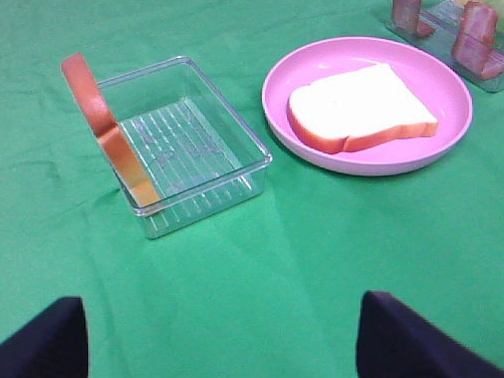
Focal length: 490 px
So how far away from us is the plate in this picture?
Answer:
54.8 centimeters.
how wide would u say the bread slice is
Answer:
13.2 centimeters.
